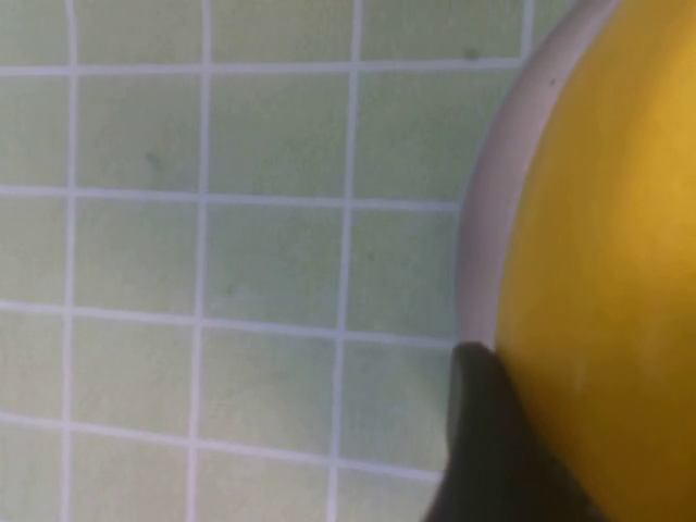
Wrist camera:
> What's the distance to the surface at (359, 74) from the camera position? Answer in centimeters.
roughly 19.6cm
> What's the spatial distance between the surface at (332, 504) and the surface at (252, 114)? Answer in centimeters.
roughly 12.6cm
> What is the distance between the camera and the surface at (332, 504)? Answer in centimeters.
roughly 21.2cm
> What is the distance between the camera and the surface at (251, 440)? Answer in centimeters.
roughly 21.6cm
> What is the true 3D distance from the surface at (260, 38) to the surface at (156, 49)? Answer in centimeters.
roughly 3.6cm
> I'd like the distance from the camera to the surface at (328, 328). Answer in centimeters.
roughly 20.6cm
